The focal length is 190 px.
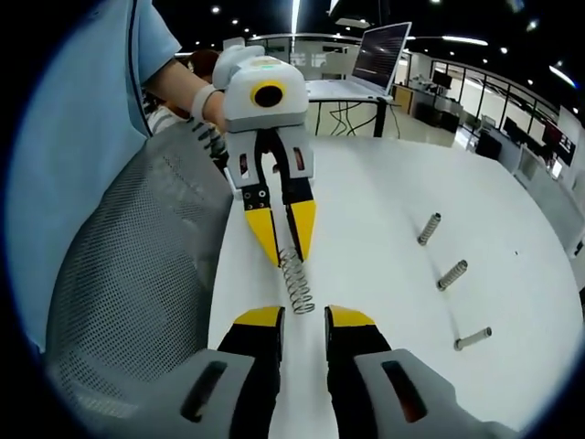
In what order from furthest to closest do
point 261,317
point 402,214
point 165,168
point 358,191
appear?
point 358,191, point 402,214, point 165,168, point 261,317

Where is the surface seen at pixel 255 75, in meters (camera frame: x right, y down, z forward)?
(-0.034, -0.111, 0.112)

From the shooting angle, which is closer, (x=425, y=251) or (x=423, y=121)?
(x=425, y=251)

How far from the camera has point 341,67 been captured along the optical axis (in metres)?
4.11

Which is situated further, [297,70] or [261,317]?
[297,70]

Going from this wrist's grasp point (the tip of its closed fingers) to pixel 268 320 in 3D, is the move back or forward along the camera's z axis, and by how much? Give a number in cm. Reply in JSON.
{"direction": "back", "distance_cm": 3.7}

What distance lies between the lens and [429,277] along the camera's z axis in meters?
0.22

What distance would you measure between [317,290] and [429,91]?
17.758 ft

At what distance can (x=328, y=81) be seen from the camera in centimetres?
56.9

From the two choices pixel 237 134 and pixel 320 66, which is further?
pixel 320 66

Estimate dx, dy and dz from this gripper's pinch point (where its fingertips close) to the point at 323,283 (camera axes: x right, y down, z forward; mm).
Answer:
(23, 9, 98)

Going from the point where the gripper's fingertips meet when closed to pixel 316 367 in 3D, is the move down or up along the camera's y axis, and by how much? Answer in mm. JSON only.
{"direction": "down", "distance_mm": 82}

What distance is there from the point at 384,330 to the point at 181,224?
0.946 ft

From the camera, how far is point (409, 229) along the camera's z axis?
0.28 m

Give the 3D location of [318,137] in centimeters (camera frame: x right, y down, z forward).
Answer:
(5.3, -25.0, 52.5)

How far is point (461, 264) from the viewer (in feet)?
0.54

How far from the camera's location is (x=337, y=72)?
425.0cm

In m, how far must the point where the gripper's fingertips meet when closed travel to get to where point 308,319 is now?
0.08

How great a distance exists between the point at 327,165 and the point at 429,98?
4836 mm

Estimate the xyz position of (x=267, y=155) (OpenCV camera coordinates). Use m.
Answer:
(-0.080, -0.165, 0.450)

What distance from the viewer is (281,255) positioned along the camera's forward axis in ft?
0.50

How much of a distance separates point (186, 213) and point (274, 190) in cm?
16.3

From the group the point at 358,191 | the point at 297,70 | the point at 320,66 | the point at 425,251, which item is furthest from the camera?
the point at 320,66

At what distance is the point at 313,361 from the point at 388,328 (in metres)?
0.09

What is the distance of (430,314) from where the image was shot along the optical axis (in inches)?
7.13

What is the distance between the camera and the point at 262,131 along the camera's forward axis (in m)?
0.17

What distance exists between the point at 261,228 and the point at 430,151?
634 millimetres
